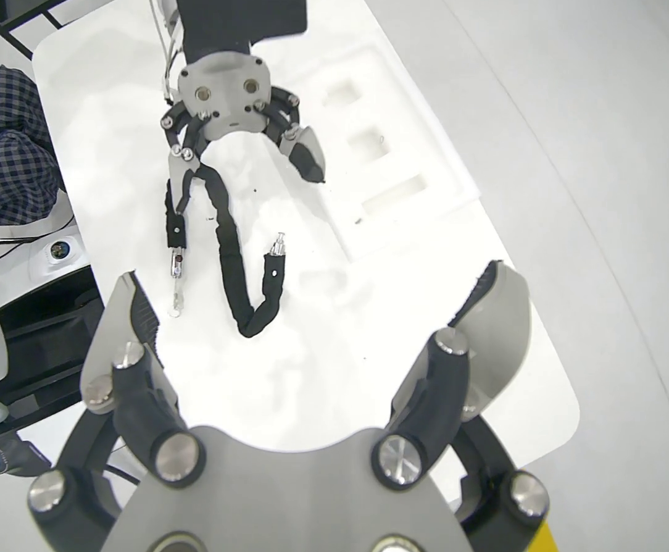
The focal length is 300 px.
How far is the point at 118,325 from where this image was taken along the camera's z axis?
8.6 centimetres

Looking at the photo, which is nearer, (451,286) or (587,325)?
(451,286)

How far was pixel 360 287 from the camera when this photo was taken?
0.454 metres

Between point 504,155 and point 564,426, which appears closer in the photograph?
point 564,426

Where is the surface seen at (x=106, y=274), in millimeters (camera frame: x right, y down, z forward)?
(-365, -1, 421)

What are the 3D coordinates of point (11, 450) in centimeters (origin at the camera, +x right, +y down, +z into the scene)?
(-77.4, 43.0, 58.7)

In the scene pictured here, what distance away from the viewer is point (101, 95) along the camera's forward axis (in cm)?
43.0

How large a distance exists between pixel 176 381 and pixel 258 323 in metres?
0.158

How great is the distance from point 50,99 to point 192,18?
1.844 feet

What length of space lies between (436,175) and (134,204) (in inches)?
18.63

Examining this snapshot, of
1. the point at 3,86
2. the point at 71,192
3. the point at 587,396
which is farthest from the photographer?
the point at 587,396

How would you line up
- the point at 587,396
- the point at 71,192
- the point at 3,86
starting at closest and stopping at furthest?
the point at 71,192 → the point at 3,86 → the point at 587,396

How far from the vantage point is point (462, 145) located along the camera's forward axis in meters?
1.142

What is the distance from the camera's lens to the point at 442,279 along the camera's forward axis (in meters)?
0.463

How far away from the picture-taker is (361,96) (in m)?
0.434

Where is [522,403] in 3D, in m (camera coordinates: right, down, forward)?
(0.275, 0.188, 0.460)

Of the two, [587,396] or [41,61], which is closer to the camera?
[41,61]

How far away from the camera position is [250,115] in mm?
226

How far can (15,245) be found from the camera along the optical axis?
0.686 metres

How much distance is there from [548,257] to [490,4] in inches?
44.13

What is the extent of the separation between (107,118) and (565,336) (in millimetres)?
1472

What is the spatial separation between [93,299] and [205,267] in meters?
0.540

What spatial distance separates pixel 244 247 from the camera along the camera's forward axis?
0.440 metres
